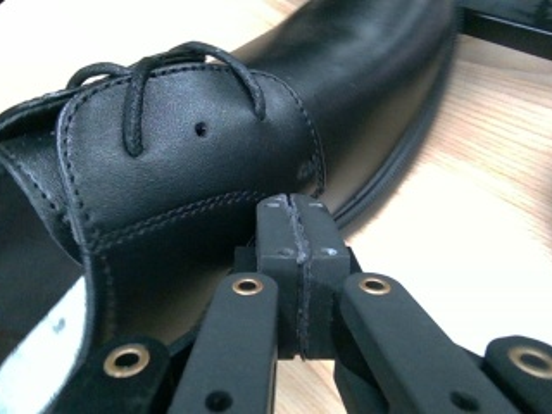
Query: how far away is point (273, 45) from the camera in this shot
Report lengths in mm. Roughly is fine. Spell it out.
Result: one hundred thirty-three millimetres
Query: What depth would a depth sensor at the camera report for point (125, 326) (mm)? Roughly is fine. Spell it out.
Result: eighty-five millimetres
Query: Point (332, 309) is how far from the camera (mm)? Roughly is fine. Spell it out.
Result: eighty-one millimetres
Query: What depth does the camera see point (185, 80) at (mm)? Roughly is fine. Spell it out.
Result: ninety millimetres
Query: Please tell me the depth of point (371, 26) as seen from the camera. Report lengths in mm. Roughly is fine. Spell it out.
Result: one hundred forty-six millimetres
